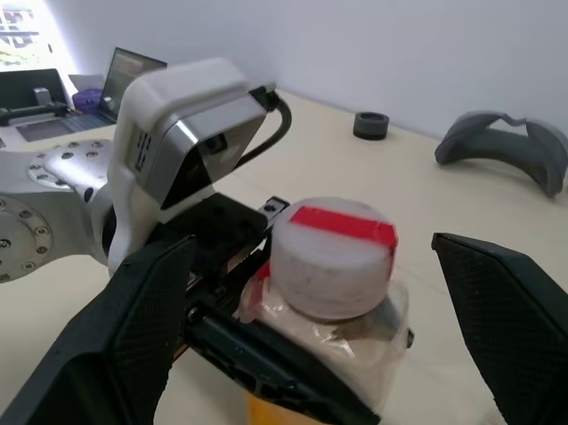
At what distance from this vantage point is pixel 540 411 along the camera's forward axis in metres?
0.063

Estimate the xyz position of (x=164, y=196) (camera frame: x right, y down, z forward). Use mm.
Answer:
(-43, -6, 125)

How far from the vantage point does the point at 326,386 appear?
0.106m

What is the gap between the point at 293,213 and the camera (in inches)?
4.67

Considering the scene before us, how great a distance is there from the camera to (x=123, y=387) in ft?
0.194

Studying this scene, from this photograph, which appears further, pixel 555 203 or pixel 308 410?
pixel 555 203

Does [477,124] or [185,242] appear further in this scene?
[477,124]

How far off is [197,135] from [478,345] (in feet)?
0.309

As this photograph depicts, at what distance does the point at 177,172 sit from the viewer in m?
0.114

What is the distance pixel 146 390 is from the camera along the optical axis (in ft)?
0.216

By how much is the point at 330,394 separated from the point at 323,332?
0.018m

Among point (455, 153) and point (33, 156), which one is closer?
point (33, 156)

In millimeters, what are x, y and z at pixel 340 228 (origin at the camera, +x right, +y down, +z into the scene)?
(17, 5, 108)

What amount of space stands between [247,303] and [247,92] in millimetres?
78

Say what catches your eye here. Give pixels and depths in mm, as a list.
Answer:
- bottle (330,292): 101 mm

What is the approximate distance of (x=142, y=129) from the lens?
11.1 centimetres

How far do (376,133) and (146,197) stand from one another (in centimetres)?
59.1

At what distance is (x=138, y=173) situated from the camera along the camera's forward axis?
0.410 feet
